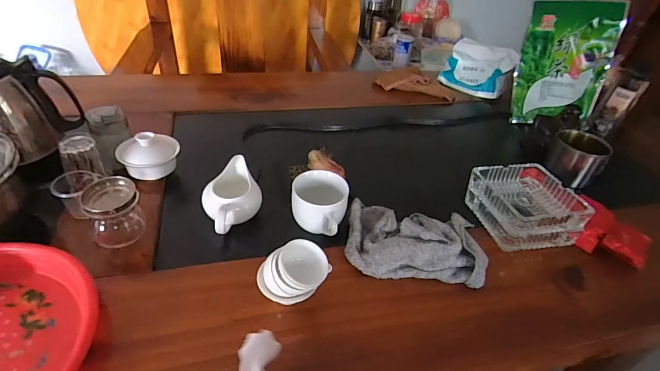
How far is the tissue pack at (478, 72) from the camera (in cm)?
91.6
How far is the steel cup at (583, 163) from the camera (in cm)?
66.3
